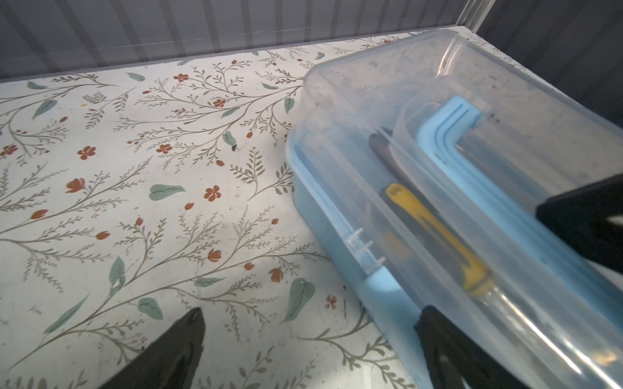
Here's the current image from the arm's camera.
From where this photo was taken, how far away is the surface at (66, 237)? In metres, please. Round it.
0.18 metres

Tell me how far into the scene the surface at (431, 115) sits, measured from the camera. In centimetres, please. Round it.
11 centimetres

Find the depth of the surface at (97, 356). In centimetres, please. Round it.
15 centimetres

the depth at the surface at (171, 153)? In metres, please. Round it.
0.24 metres

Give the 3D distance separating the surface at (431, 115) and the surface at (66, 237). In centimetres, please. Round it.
29 centimetres

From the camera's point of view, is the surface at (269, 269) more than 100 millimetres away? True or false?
true

